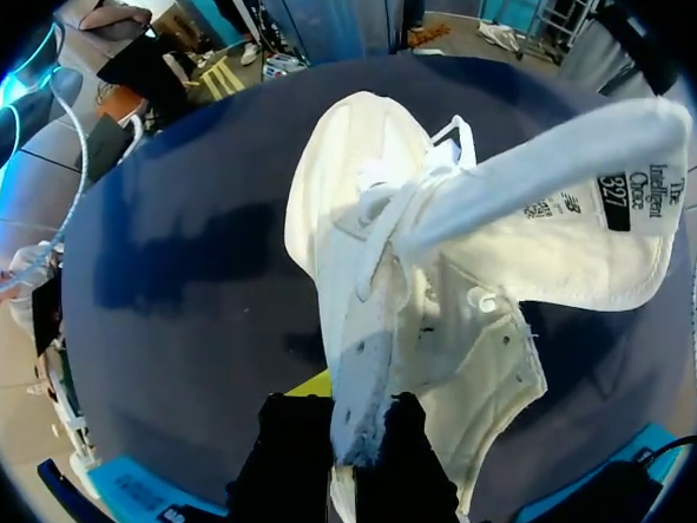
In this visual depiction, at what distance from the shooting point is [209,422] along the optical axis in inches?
8.99

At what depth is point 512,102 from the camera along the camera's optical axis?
0.22 meters

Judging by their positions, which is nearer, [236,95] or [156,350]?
[156,350]

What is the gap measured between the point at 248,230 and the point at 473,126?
0.890 feet

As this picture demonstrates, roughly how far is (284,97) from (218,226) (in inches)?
7.22

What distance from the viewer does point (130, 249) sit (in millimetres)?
283

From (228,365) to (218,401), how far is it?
0.06 metres

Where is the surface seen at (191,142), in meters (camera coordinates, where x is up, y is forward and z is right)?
(0.178, 0.283, -0.227)

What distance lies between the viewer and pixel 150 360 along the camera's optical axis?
0.25 metres

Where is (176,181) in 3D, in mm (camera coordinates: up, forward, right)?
(117, 278, -241)

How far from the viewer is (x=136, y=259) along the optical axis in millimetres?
277

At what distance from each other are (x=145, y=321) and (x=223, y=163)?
0.25 metres

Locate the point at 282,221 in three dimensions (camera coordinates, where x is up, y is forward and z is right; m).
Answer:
(0.040, 0.241, -0.066)

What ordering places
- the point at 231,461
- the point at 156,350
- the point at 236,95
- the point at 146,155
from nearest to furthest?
the point at 231,461
the point at 156,350
the point at 236,95
the point at 146,155

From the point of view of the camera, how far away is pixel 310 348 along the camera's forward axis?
221mm

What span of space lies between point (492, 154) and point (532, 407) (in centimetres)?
27.4

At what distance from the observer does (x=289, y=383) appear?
8.65 inches

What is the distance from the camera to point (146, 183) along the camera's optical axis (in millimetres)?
293

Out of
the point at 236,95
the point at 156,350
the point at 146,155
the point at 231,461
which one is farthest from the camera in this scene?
the point at 146,155

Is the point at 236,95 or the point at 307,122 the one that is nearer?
the point at 307,122

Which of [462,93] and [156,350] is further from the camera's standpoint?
[156,350]

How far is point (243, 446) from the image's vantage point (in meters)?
0.22

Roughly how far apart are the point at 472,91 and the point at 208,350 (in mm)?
441
